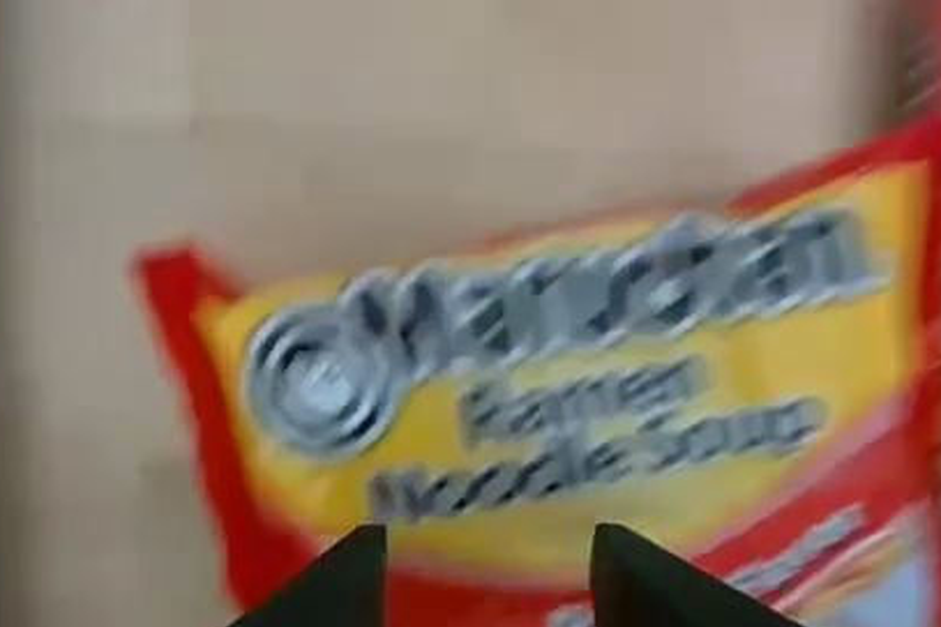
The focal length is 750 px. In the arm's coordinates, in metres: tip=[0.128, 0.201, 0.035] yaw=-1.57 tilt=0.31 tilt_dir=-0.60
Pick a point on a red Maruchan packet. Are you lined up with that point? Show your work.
Red Maruchan packet: pixel (649, 369)
Going straight down, the gripper lands at: (475, 540)
Gap right in the picture: about 0.026 m
Gap up in the picture: about 0.026 m
Picture right, in the arm's axes = (cos(yaw), sin(yaw)) = (cos(-1.57), sin(-1.57)) = (0.001, -1.000)
Picture up, in the arm's axes = (-sin(yaw), cos(yaw)) = (1.000, 0.001)
Move = gap right * picture right + gap up * picture up = 0.026 * (0.001, -1.000) + 0.026 * (1.000, 0.001) = (0.026, -0.026) m
Target = tip + move = (0.128, 0.201) + (0.026, -0.026) = (0.154, 0.175) m
Length of the move = sqrt(0.026^2 + (-0.026)^2) = 0.037 m
Lined up (within 0.02 m)? 0.037 >= 0.02, so no
